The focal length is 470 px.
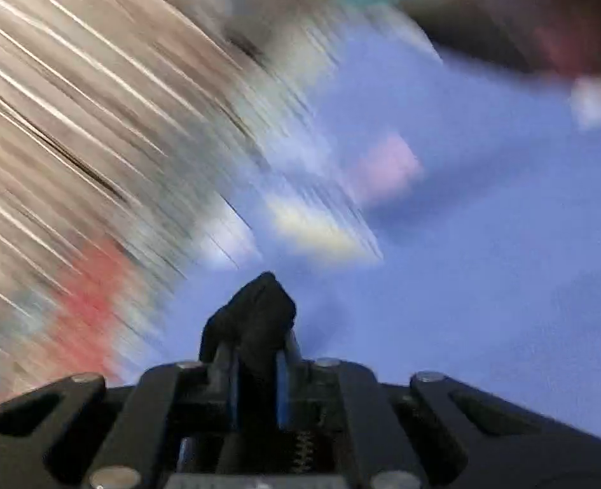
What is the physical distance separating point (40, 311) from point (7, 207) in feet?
1.078

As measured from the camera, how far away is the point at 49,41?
1032 millimetres

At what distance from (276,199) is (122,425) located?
1.668 ft

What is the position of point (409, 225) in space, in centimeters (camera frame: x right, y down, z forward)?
(10.3, -1.7, 44.6)

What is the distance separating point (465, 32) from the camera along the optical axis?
486 millimetres

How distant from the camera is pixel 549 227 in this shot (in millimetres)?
314

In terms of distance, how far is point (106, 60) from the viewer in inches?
43.64

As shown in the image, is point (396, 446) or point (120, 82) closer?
point (396, 446)

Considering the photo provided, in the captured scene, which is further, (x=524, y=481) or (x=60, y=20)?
(x=60, y=20)

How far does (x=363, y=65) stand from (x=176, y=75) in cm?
79.9

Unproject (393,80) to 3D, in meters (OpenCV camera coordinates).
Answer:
(0.110, -0.188, 0.524)

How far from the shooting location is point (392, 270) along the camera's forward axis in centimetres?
43.3

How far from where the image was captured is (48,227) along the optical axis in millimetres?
1186

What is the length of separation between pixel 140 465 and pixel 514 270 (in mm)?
320

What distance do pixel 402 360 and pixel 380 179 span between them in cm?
19.6

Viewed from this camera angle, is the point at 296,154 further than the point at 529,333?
Yes

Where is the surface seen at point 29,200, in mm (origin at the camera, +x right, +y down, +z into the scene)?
(-732, -117, 1143)

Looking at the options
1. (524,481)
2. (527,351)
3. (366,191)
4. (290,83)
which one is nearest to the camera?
(524,481)

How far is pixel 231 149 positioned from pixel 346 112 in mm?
191

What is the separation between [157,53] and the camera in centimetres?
115.4

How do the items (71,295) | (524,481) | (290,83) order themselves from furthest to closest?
1. (71,295)
2. (290,83)
3. (524,481)

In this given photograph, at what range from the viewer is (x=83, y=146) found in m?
1.159

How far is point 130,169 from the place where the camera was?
123.4 cm
